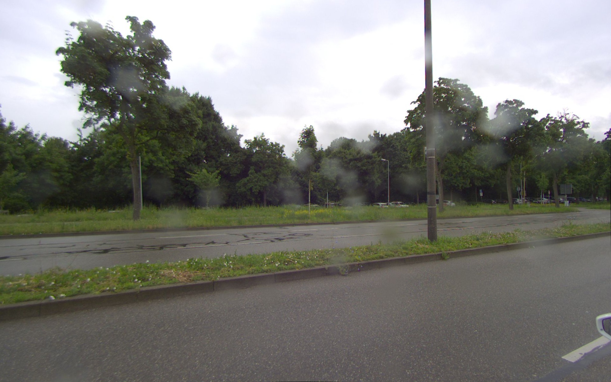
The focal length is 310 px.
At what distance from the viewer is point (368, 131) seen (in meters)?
58.5

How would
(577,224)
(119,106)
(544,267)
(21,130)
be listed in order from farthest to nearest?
(21,130) → (119,106) → (577,224) → (544,267)

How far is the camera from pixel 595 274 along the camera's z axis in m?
5.80

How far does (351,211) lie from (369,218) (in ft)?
4.51

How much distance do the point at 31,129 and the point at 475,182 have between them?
2761 inches

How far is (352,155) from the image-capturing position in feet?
148

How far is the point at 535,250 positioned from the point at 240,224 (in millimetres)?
13289

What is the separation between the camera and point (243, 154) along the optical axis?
1568 inches

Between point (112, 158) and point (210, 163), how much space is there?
425 inches

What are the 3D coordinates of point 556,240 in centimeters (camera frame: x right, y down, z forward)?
(782, 143, 986)

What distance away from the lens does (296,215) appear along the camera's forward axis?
69.8 feet

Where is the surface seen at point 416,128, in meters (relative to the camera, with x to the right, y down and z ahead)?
(10.48, -5.98, 30.20)

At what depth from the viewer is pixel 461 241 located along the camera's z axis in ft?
26.8

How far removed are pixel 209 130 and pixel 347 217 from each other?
1003 inches

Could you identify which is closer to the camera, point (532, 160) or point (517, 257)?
point (517, 257)

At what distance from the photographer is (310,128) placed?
21.3 meters

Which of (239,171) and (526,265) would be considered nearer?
(526,265)

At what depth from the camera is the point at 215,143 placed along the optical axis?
1596 inches

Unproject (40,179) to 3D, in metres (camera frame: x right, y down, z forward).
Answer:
(-26.02, -1.34, 30.53)

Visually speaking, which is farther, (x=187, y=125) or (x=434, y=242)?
(x=187, y=125)

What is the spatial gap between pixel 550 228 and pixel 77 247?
15.5 meters

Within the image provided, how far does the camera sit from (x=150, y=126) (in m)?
15.5

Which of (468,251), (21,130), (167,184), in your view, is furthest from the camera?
(167,184)
